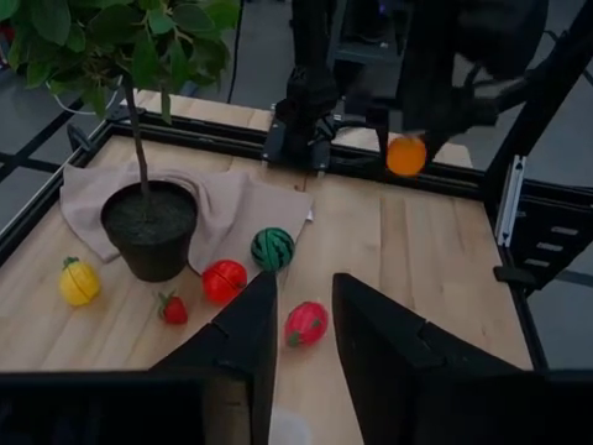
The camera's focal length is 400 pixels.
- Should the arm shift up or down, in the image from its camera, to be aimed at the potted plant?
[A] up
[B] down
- A
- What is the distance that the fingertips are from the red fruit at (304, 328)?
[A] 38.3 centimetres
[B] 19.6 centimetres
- A
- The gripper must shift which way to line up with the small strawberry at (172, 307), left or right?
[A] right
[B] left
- B
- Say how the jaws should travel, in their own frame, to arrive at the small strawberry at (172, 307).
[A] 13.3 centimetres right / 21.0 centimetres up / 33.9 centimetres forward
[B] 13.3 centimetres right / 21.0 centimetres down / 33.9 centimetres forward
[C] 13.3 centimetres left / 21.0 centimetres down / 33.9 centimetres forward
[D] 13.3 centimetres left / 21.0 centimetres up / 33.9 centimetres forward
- C
